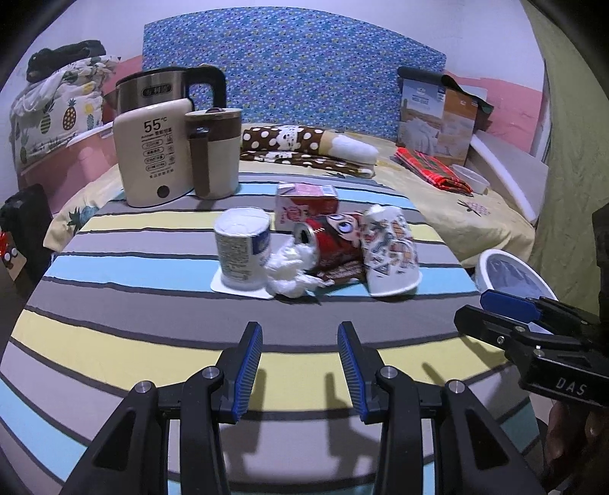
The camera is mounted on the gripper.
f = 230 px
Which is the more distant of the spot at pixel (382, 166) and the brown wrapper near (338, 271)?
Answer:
My answer is the spot at pixel (382, 166).
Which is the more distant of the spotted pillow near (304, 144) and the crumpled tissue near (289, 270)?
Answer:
My answer is the spotted pillow.
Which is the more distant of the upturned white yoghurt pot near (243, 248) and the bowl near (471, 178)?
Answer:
My answer is the bowl.
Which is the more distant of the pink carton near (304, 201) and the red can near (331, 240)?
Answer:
My answer is the pink carton.
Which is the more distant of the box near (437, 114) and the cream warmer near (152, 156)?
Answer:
My answer is the box.
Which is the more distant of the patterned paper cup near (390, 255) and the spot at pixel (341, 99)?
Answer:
My answer is the spot at pixel (341, 99).
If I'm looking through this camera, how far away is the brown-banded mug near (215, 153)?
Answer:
It's 27.3 cm away.
